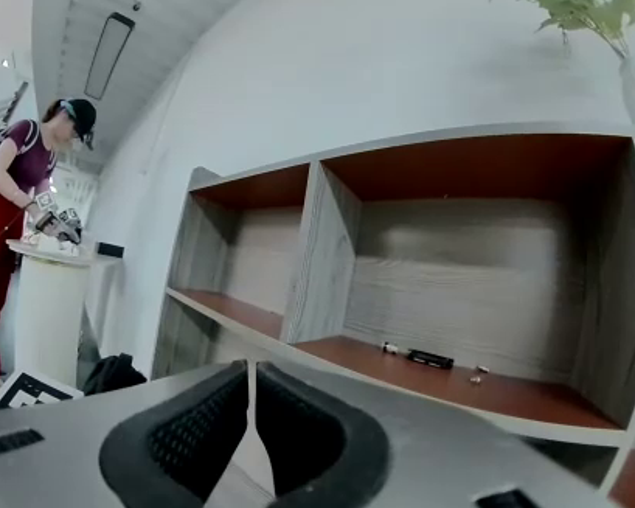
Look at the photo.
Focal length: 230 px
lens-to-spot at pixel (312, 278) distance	24.6cm
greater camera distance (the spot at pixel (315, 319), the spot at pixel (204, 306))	the spot at pixel (204, 306)
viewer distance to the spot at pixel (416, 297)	28.2cm
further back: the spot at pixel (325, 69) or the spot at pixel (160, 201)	the spot at pixel (160, 201)
